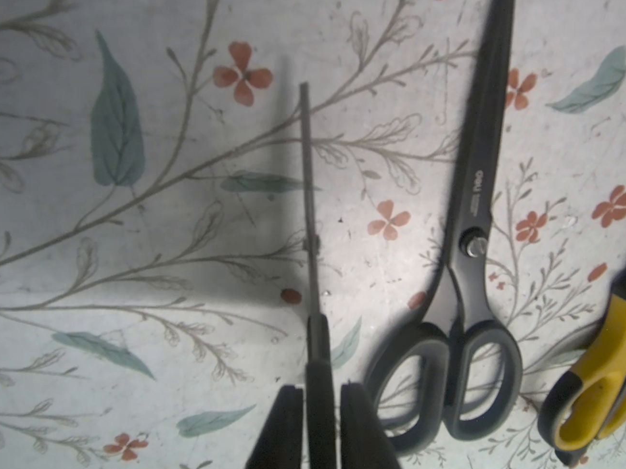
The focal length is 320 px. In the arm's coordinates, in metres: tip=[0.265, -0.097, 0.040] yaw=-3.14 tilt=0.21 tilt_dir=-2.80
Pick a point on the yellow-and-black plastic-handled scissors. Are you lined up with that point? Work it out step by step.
Yellow-and-black plastic-handled scissors: pixel (607, 383)
Where the gripper would land: (317, 400)
Error right in the image ≈ 0.142 m
Error up in the image ≈ -0.043 m (as if seen from straight overhead; perspective puts the point's pixel above the landing spot)
Image right, in the arm's axes = (cos(yaw), sin(yaw)) = (cos(-3.14), sin(-3.14)) = (-1.000, -0.002)
Image up, in the arm's axes = (-sin(yaw), cos(yaw)) = (0.002, -1.000)
Move = error right * image right + error up * image up = 0.142 * (-1.000, -0.002) + (-0.043) * (0.002, -1.000) = (-0.142, 0.043) m
Goal = tip + move = (0.265, -0.097) + (-0.142, 0.043) = (0.123, -0.054) m
Distance to move = sqrt((-0.142)^2 + 0.043^2) = 0.148 m
Lined up (within 0.02 m)? 0.148 >= 0.02, so no
